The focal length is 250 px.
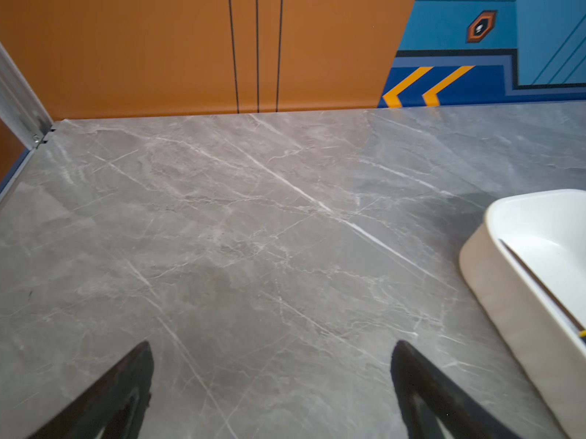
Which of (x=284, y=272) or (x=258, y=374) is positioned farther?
(x=284, y=272)

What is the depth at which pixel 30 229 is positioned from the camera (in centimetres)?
26.1

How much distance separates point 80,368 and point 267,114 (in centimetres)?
41.1

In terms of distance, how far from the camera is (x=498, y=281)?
8.80 inches

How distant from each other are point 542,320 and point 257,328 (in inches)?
8.66

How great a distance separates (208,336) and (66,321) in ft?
0.43

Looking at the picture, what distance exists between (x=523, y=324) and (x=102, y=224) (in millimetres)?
417

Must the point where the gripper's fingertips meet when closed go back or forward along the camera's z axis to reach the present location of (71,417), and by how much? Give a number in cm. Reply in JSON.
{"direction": "back", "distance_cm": 3.8}

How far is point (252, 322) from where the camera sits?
23.0 cm

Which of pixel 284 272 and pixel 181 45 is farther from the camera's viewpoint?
pixel 181 45

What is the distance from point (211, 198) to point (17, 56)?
0.35 metres

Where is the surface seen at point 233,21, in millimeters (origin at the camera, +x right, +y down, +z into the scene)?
(-90, -277, 359)

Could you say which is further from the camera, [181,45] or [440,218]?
[181,45]

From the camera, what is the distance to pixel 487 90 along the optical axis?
0.52 metres

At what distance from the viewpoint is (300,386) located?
0.20 metres

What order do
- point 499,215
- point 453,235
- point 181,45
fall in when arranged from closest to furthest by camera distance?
point 499,215 → point 453,235 → point 181,45

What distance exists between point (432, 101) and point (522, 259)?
0.34m

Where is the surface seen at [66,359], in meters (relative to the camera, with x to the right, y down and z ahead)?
(-0.189, 0.110, 0.194)

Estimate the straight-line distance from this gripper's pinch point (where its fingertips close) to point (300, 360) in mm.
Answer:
139

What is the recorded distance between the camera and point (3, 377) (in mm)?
182

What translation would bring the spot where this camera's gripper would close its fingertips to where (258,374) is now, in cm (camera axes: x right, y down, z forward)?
(-2.3, 7.1, 11.2)

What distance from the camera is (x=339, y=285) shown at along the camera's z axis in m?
0.26

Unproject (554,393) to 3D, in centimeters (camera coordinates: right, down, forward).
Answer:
(19.3, 12.1, 19.7)

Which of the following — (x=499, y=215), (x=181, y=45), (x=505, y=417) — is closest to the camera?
(x=505, y=417)

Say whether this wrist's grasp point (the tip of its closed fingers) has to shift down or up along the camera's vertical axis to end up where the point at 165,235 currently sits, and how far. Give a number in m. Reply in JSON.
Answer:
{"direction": "up", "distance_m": 0.033}

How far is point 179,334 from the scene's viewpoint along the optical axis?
0.22m

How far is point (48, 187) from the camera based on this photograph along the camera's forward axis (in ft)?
0.98
